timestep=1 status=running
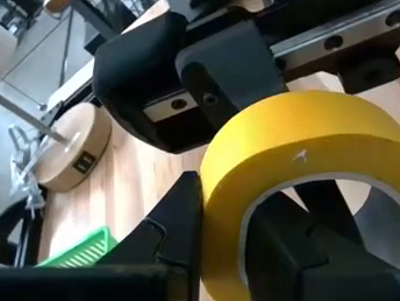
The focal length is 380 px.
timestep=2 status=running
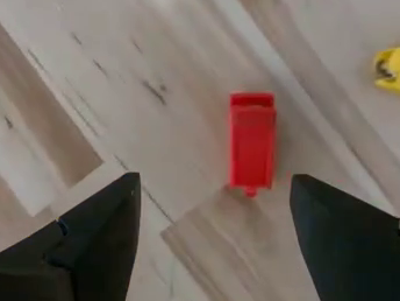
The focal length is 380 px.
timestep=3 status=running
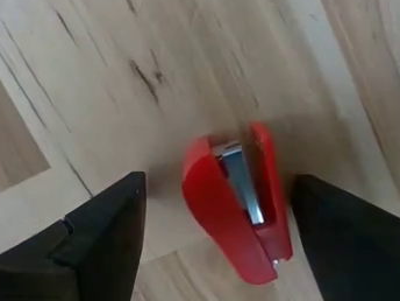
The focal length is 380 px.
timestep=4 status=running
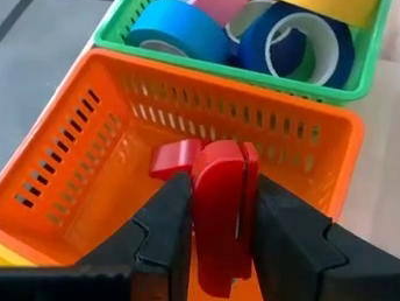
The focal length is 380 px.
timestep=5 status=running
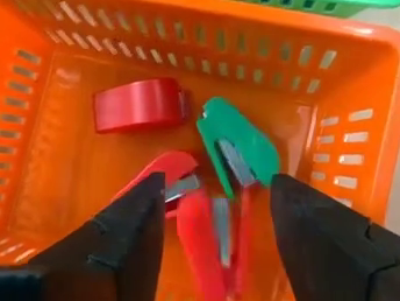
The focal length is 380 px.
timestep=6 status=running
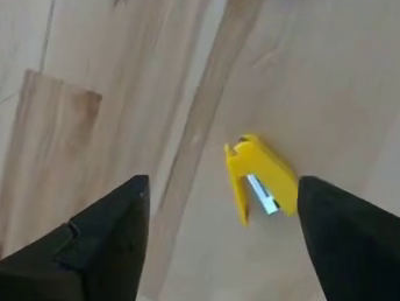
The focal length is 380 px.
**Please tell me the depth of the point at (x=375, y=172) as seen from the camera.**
7.5 in

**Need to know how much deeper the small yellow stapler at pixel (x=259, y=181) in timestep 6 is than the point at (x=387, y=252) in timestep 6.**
4.4 in

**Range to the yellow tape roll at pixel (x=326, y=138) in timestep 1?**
3.0 in

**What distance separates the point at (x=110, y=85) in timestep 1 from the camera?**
5.3 in

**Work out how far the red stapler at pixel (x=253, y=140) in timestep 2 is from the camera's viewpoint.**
5.8 in

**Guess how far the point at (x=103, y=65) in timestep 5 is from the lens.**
6.6 in

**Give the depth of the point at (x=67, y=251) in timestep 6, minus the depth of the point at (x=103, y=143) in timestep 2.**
-4.3 in

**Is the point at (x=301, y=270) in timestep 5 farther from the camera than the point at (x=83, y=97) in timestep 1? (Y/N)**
N

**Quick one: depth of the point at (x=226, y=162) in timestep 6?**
7.7 in

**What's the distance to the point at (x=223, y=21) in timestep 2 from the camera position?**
6.3 in

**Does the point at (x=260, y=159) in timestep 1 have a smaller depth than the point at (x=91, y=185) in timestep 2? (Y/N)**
Y

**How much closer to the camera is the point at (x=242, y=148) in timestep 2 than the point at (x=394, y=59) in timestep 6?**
1.2 in

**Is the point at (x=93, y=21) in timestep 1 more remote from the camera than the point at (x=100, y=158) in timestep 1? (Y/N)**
Y

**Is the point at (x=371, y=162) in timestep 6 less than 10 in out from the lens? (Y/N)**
Y

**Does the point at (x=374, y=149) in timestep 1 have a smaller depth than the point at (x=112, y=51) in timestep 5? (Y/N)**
Y

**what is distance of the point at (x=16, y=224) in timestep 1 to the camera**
20.9 in

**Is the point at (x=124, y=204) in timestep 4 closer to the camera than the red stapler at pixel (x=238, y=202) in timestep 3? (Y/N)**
N

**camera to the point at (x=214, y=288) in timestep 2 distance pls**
6.9 in

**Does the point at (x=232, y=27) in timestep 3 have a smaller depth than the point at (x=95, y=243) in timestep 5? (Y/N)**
N

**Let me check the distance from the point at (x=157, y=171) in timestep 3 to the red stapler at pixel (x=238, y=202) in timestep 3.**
1.1 in

